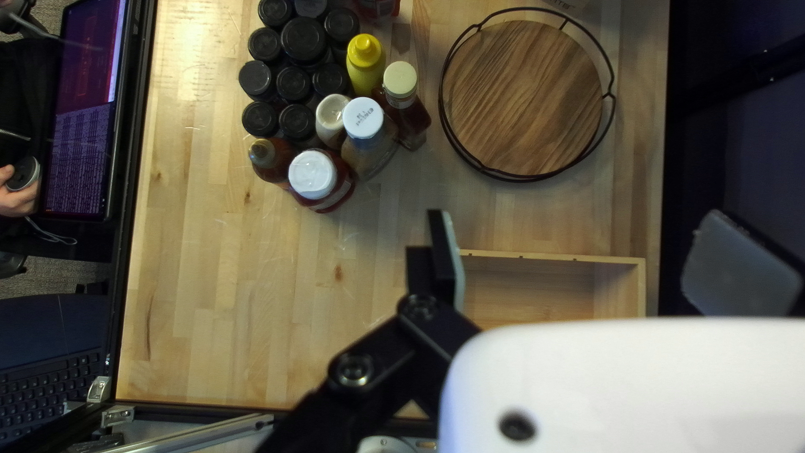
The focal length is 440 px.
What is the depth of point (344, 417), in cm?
9.4
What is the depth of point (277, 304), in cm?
63.5
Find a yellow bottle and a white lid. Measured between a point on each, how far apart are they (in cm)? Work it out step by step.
Yellow bottle: at (364, 49), depth ≈ 49.8 cm
White lid: at (311, 172), depth ≈ 49.4 cm
Gap in the image plane ≈ 15.1 cm
Depth gap = 49.8 - 49.4 = 0.4 cm
Straight-line distance = √(gap in the image plane² + depth gap²) = √(15.1² + 0.4²) = 15.1 cm
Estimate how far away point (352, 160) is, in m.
0.539
